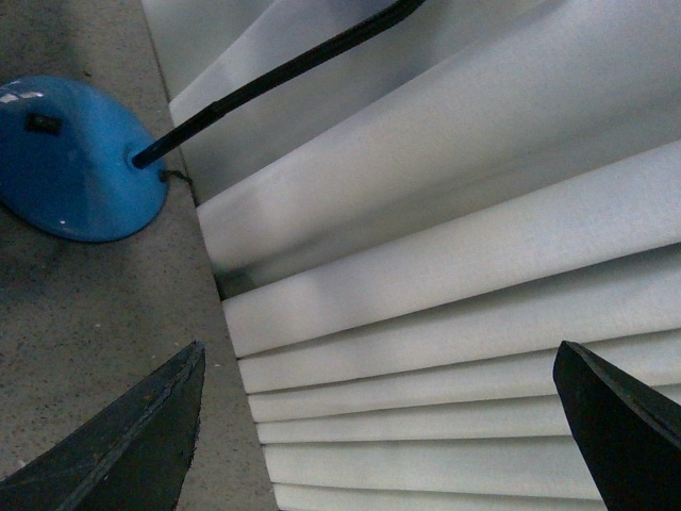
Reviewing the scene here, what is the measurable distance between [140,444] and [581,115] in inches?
10.24

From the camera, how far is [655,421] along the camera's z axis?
7.2 cm

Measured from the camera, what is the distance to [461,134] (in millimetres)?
262

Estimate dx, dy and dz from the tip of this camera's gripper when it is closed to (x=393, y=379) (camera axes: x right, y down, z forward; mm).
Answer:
(29, 63, 204)

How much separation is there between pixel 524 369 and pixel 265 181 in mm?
247

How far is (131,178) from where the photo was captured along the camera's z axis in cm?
35.7

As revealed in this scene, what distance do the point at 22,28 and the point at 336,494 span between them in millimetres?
466

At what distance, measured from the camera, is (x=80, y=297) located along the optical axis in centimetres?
32.1

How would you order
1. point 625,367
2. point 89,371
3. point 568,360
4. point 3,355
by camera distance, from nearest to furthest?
point 568,360 < point 625,367 < point 3,355 < point 89,371

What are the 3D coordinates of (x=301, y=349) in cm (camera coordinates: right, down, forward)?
(-3.4, 7.6, 36.4)

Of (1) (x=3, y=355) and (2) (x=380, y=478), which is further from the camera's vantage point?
(2) (x=380, y=478)

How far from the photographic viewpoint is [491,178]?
279mm

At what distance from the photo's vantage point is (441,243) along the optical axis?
27.6cm

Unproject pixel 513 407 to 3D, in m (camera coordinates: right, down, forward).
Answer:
(0.104, 0.088, 0.253)

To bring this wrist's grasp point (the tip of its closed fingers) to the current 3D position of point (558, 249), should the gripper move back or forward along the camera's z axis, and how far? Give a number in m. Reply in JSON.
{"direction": "forward", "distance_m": 0.124}

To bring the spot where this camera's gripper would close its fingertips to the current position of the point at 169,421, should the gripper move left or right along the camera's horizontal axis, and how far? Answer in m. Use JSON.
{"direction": "left", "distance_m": 0.040}

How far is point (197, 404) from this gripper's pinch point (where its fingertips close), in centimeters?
4.1

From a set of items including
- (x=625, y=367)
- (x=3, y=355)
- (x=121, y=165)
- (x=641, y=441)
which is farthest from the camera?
(x=121, y=165)

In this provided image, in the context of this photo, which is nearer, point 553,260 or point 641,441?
point 641,441

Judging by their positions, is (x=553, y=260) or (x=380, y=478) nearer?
(x=553, y=260)

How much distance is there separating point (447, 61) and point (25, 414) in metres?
0.35

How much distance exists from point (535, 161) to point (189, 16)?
0.41 m

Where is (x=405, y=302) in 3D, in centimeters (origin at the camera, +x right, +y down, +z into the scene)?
(4.4, 2.8, 28.7)

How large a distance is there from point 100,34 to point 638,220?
46.5cm

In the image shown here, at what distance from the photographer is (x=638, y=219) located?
0.664ft

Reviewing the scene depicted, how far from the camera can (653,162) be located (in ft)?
0.67

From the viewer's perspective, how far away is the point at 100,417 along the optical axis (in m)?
0.07
